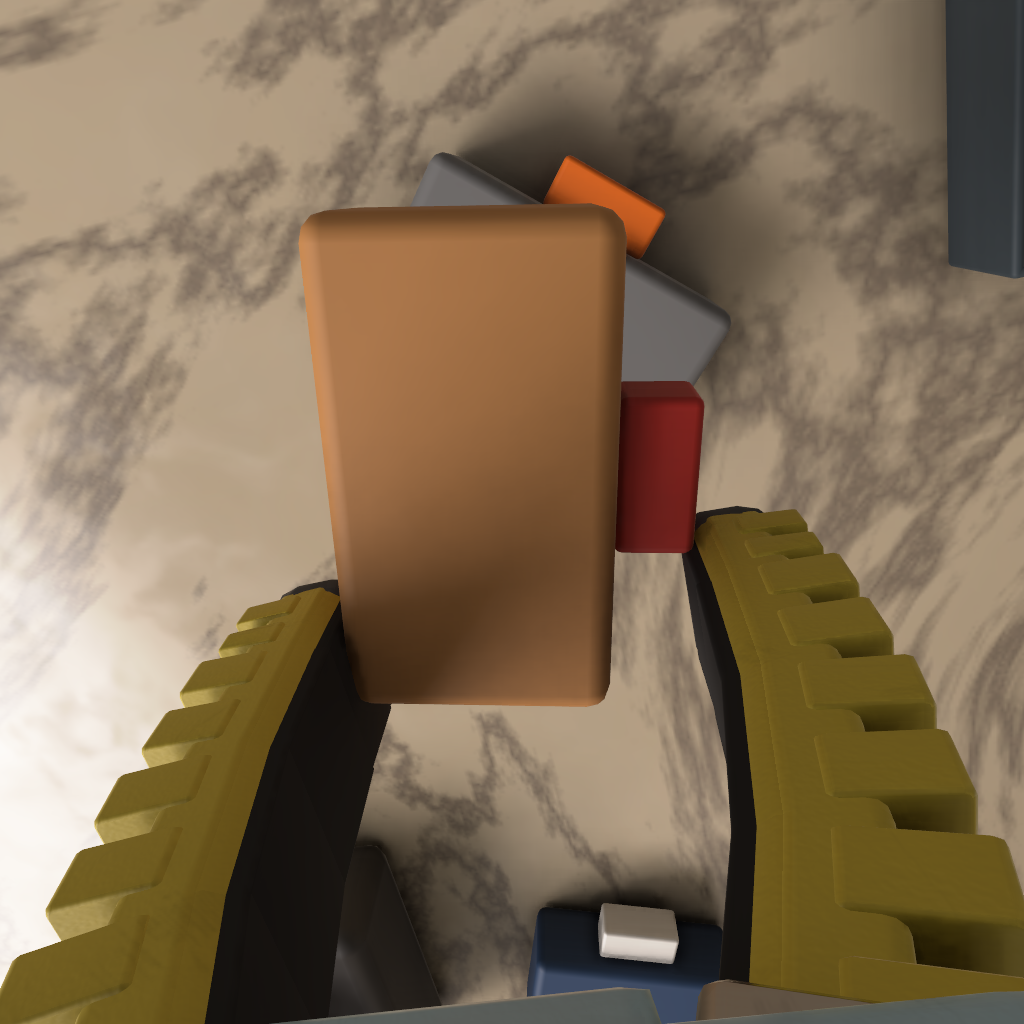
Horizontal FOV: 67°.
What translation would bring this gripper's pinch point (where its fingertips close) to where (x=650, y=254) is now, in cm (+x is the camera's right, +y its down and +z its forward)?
(3.8, -9.7, 8.8)

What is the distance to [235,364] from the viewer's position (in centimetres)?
24.5

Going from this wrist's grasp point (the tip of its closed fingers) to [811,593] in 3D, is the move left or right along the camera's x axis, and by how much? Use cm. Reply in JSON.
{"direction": "right", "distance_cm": 3.7}

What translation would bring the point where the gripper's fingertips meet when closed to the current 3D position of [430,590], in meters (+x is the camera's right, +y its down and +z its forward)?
(-0.016, -0.009, -0.017)

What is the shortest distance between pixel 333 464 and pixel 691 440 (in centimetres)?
5.4

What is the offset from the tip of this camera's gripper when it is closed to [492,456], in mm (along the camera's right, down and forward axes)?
(-6, -29, -26)

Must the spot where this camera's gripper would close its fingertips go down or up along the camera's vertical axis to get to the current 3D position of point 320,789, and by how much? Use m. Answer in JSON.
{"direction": "down", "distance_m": 0.018}

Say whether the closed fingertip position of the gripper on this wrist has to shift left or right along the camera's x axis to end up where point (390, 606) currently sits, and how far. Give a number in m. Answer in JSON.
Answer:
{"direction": "left", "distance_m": 0.022}

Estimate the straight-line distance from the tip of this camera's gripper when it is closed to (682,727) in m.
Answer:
0.176

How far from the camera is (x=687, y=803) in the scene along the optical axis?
0.306 meters

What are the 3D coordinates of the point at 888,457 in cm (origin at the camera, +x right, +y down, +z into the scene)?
(12.1, -1.7, 24.7)

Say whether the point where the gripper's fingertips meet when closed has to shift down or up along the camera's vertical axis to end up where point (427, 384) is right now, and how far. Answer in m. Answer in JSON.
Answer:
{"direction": "up", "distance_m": 0.039}

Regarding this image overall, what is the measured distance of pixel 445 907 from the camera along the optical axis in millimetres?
335

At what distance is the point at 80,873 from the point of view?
0.083 m

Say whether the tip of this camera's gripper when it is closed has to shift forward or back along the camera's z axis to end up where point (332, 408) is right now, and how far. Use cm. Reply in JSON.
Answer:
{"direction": "back", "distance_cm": 2.7}

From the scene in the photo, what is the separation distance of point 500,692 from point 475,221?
7.4 centimetres

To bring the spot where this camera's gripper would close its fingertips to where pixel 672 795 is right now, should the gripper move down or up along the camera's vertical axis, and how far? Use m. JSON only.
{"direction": "down", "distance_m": 0.091}

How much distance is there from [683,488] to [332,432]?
0.178 feet

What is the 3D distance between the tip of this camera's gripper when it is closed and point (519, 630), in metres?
0.015

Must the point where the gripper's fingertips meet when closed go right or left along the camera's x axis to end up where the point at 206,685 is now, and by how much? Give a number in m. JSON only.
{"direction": "left", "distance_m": 0.048}
